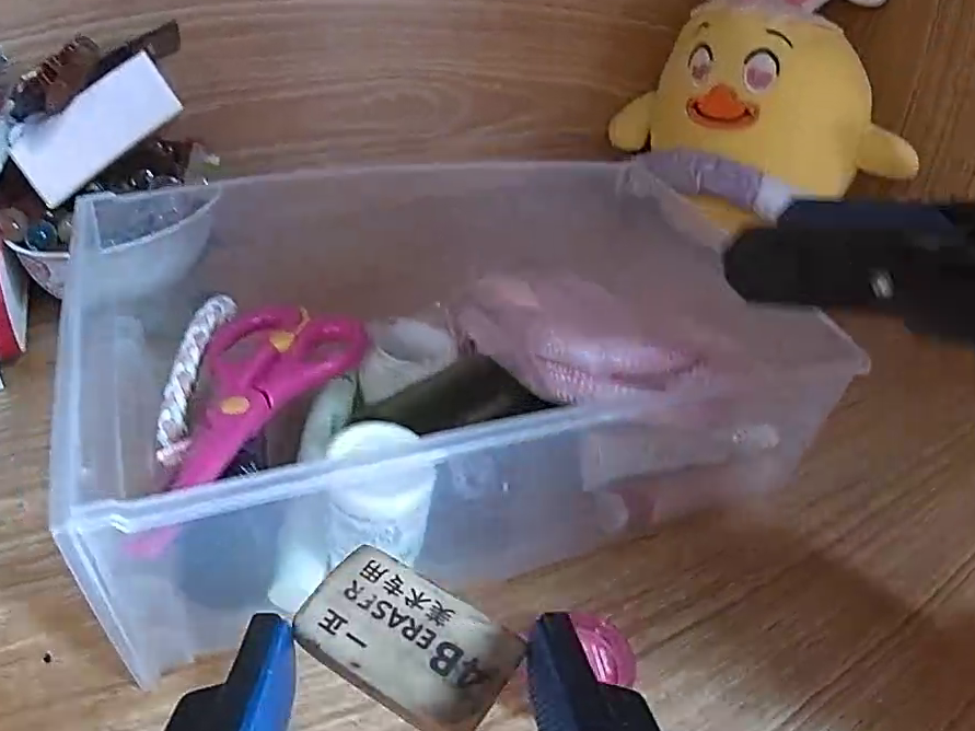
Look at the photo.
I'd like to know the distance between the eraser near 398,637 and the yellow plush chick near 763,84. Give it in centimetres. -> 36.9 cm
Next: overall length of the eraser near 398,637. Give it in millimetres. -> 39 mm
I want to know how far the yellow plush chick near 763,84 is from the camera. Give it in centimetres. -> 30.3 cm
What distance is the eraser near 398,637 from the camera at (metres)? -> 0.121 m
